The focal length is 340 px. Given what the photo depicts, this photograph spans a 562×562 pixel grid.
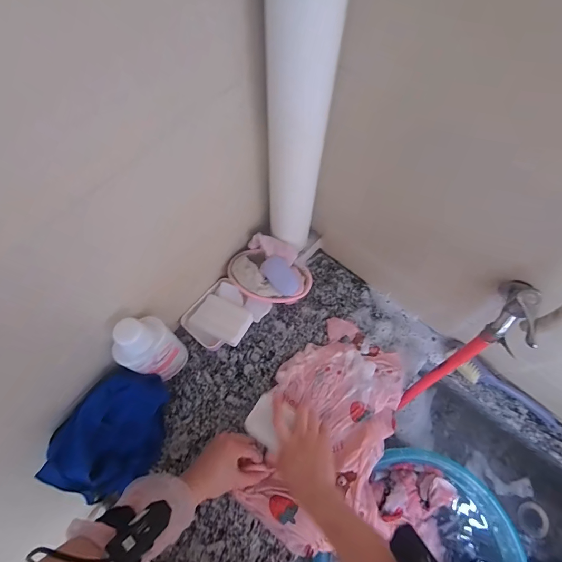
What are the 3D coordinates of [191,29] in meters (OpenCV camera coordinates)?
(-0.087, -0.243, 0.326)

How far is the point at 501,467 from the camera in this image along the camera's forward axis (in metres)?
0.72

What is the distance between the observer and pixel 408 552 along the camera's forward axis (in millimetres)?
356

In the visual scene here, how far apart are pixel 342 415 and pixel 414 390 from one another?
0.450 feet

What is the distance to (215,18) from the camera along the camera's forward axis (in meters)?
0.34

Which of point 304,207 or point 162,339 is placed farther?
point 304,207

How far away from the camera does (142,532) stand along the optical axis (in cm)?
38.7

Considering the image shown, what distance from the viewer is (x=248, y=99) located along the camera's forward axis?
0.42 metres

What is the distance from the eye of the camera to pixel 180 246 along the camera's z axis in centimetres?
49.8

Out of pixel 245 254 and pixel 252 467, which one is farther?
pixel 245 254

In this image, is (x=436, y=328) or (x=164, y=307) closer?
(x=164, y=307)

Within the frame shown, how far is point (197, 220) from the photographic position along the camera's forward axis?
0.50 meters

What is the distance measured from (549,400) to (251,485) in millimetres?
860

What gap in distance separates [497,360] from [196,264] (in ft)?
3.05

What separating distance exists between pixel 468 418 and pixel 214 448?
0.57 m

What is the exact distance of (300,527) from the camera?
0.54m

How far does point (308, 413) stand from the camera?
22.24 inches

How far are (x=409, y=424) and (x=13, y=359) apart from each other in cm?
70.2

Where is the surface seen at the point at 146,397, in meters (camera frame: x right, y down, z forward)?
(-0.204, 0.176, 0.521)

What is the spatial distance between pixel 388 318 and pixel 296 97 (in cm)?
46.4

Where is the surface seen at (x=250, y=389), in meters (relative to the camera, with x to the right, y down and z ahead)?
(-0.056, 0.197, 0.624)

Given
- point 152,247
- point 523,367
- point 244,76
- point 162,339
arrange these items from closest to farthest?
point 244,76 → point 152,247 → point 162,339 → point 523,367

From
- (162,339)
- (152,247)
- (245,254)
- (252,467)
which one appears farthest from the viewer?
(245,254)
